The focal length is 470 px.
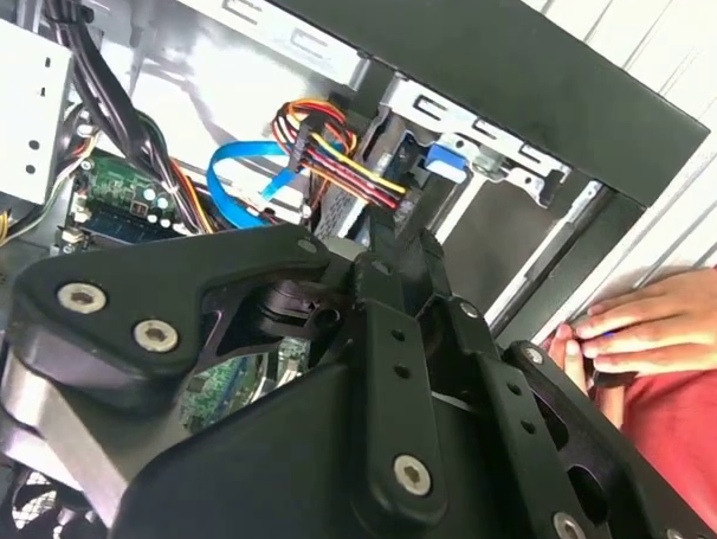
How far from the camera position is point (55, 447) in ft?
0.225

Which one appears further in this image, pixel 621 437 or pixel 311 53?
pixel 311 53

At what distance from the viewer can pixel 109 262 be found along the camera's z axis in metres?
0.077

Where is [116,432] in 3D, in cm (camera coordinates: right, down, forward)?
(-3.3, 2.2, 6.4)

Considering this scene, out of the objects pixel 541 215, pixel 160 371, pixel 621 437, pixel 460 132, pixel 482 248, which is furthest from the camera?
pixel 482 248

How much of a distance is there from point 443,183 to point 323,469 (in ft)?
0.509

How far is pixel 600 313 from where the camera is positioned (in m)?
0.447

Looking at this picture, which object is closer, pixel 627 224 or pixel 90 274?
pixel 90 274

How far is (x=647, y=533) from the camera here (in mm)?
76

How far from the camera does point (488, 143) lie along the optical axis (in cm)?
17.7

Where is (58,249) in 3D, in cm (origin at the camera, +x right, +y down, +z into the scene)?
(-22.8, -1.5, 35.7)

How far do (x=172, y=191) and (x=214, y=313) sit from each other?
206 millimetres

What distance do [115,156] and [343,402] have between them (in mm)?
312

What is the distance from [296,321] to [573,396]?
0.215 feet

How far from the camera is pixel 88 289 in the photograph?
0.230 ft

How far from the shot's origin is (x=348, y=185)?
0.196 metres

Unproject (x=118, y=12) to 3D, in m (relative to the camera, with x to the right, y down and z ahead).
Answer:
(-0.120, -0.129, 0.234)

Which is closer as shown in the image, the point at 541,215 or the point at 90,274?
the point at 90,274

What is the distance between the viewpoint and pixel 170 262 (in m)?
0.084

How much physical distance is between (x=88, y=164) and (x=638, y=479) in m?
0.346

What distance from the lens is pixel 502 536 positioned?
68 millimetres

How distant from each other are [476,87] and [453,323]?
0.295 feet

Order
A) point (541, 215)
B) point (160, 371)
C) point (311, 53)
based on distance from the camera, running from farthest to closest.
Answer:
1. point (541, 215)
2. point (311, 53)
3. point (160, 371)
